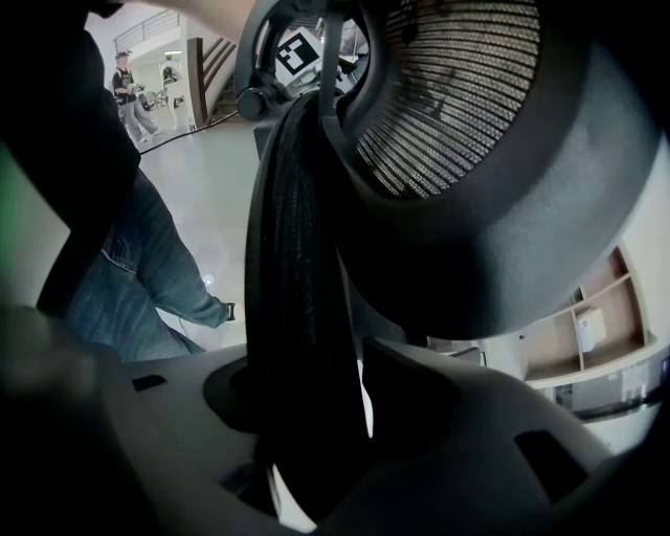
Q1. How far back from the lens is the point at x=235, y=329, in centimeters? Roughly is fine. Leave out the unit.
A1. 87

